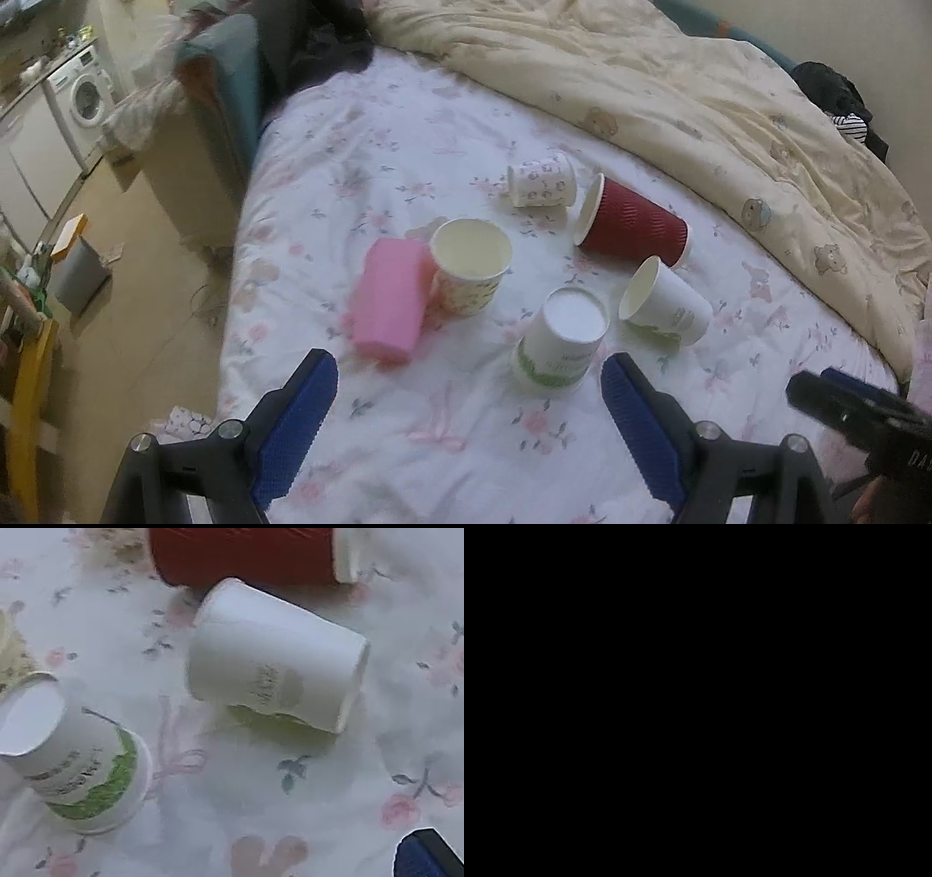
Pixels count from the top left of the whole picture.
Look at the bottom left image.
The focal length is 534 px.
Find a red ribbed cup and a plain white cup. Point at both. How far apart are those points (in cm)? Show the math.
Red ribbed cup: at (251, 529), depth: about 30.9 cm
Plain white cup: at (277, 659), depth: about 25.4 cm
Offset in the image plane: about 8.1 cm
Depth offset = 30.9 - 25.4 = 5.5 cm
Distance = sqrt(offset in the image plane^2 + depth offset^2) = sqrt(8.1^2 + 5.5^2) = 9.8 cm
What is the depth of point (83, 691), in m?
0.366
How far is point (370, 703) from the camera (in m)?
0.277
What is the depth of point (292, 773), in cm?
27.6
